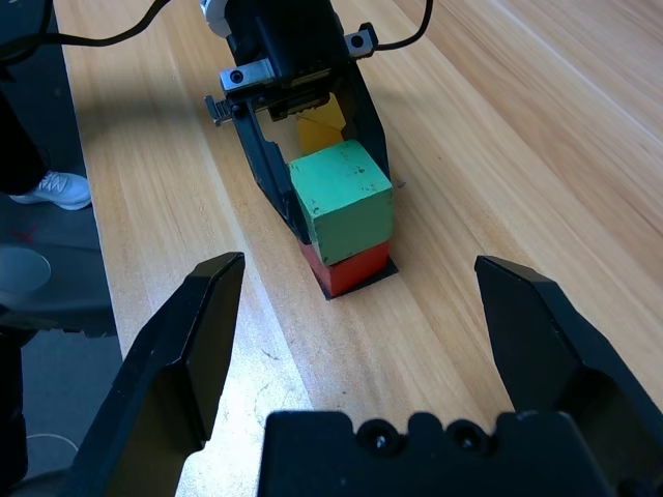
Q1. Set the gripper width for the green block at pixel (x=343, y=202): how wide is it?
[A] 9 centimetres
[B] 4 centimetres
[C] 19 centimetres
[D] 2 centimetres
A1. [B] 4 centimetres

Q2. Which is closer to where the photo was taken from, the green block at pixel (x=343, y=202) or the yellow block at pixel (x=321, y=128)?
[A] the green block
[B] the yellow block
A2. [A] the green block

